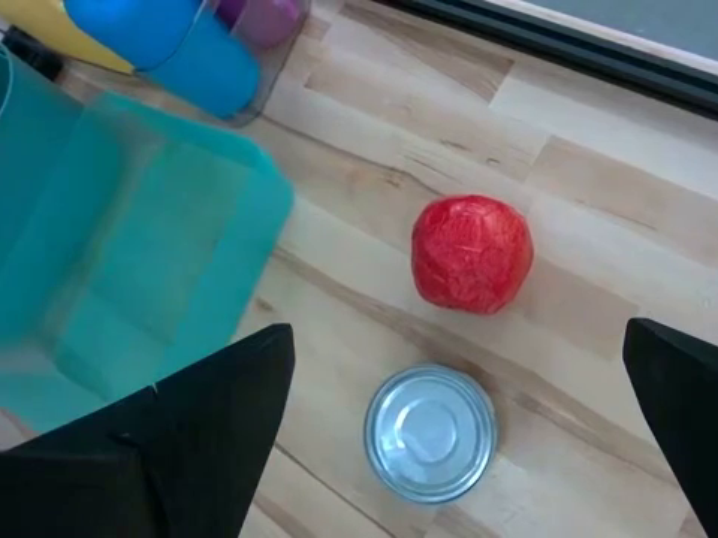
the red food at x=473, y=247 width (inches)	2.9
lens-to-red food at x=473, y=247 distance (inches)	11.0
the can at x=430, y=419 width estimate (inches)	3.3
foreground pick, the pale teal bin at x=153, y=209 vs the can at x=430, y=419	can
